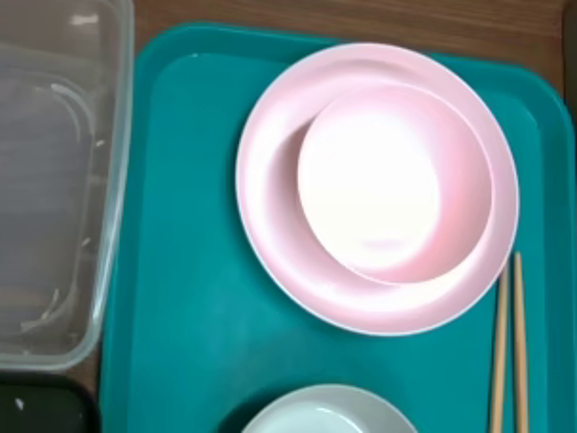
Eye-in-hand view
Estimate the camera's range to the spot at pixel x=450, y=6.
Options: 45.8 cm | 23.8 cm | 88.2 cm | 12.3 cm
45.8 cm
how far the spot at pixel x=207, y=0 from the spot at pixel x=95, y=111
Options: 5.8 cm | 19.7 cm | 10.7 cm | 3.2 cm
10.7 cm
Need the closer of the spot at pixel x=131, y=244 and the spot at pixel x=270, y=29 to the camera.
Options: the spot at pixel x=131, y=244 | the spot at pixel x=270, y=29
the spot at pixel x=131, y=244
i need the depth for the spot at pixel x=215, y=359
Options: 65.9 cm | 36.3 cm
36.3 cm
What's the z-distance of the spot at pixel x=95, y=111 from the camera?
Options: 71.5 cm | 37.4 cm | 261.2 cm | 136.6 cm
37.4 cm
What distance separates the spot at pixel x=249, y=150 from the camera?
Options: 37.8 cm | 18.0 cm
37.8 cm
